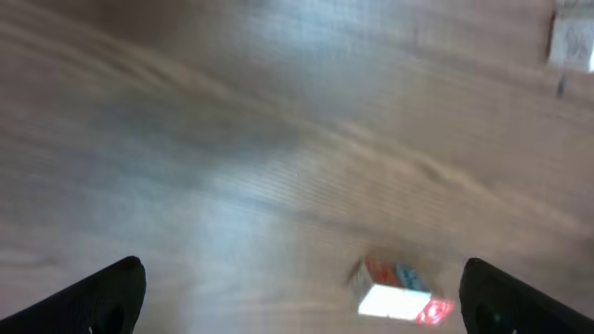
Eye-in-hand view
Prompt: Please give distance of point 71,210 from point 142,285. In cm, please.
Response: 13.9cm.

Prompt: Okay, point 71,210 versus point 51,30: which one's closer to the camera?
Response: Point 51,30.

Prompt: Need depth of point 204,311 from the camera. In cm, please.
Response: 26.0cm.

Prompt: What's the camera depth reading for point 398,306 in cm?
Response: 25.4cm.

Prompt: how far between point 51,30 and point 204,311
In cm, please.
Response: 22.7cm.

Prompt: If you measured straight from point 398,306 to point 160,218 with a ruler, what would you get in cm?
Response: 20.4cm.

Prompt: Which has more distance from the camera: point 160,218 or point 142,285?
Response: Point 160,218.

Prompt: Compute the depth of point 125,273 in camera coordinates. In cm, please.
Response: 8.7cm.

